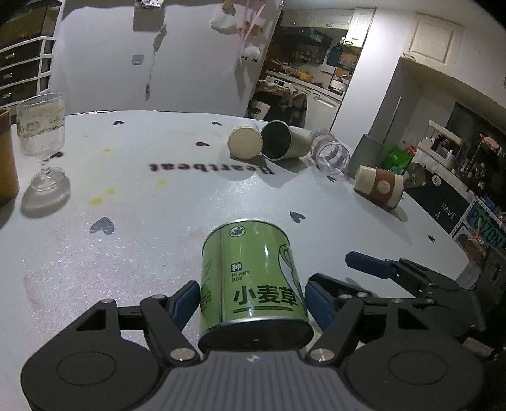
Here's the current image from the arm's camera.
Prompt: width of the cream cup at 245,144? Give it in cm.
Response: 6 cm

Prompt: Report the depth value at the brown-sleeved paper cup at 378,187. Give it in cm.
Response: 44 cm

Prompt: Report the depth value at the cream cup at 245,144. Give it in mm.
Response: 410 mm

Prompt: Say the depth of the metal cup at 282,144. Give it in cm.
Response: 44 cm

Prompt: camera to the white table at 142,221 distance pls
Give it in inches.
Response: 10 in

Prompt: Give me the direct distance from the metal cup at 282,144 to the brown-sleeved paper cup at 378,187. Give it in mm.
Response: 217 mm

